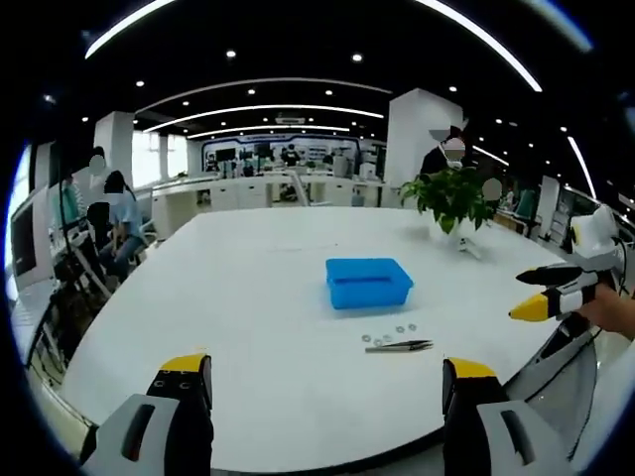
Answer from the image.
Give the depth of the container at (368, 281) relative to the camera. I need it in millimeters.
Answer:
497
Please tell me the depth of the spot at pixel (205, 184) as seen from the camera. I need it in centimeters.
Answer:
234.9
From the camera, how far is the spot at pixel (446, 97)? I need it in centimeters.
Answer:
223.1
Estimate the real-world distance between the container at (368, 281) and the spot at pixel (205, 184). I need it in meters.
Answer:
2.746
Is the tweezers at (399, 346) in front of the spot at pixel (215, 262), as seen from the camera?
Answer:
Yep.
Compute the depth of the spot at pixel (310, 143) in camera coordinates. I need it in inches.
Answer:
191.6
